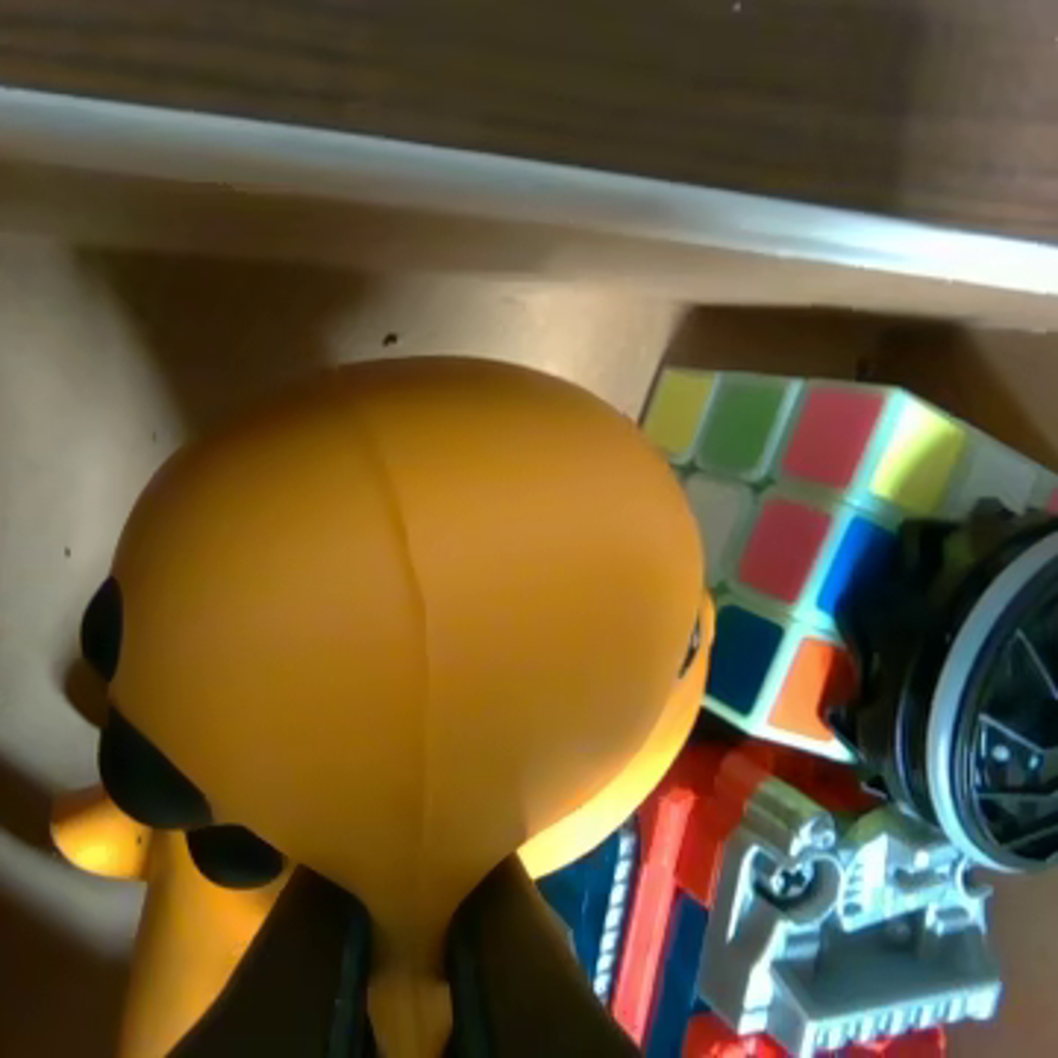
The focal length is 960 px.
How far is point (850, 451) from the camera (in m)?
0.147
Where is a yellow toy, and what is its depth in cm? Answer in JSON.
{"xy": [398, 627], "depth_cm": 7.0}
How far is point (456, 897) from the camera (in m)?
0.075
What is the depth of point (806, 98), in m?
0.194
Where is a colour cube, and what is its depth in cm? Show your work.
Position in the image: (815, 459)
Edges: (729, 719), (909, 395)
Apparent size = √((909 − 729)² + (719 − 395)²) = 371 px
Real size ≈ 5.7 cm
Distance = focal length × real size / apparent size = 960 × 5.7 / 371 = 14.7 cm
